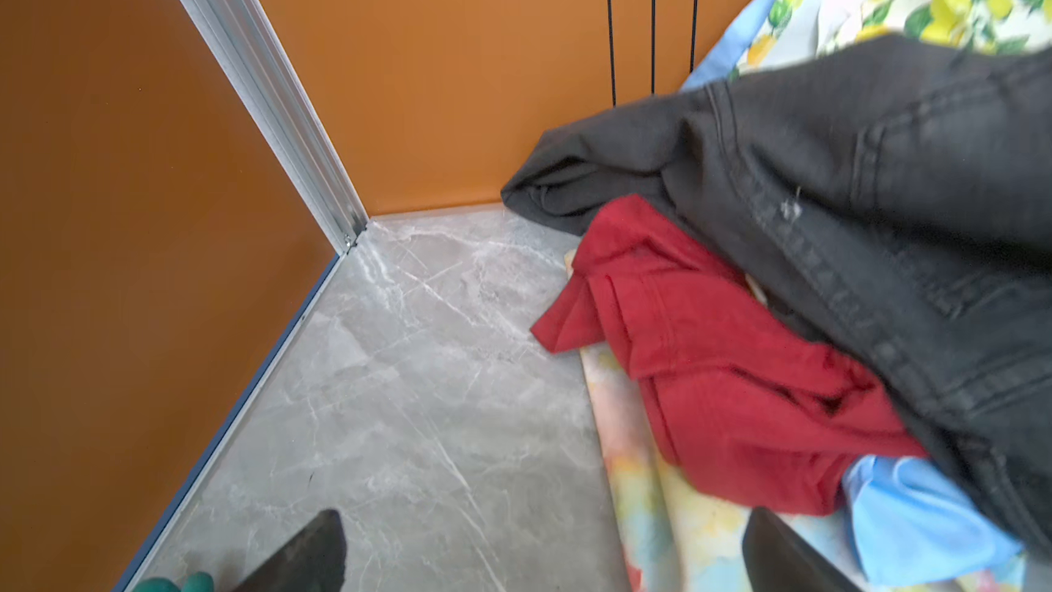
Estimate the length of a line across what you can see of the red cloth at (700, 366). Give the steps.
Actual size ≈ 19.1 cm
Edges: (573, 270), (842, 474)
Apparent size = √((842 - 573)² + (474 - 270)²) = 338 px
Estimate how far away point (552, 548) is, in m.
0.216
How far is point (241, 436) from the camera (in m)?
0.303
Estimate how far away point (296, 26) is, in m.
0.399
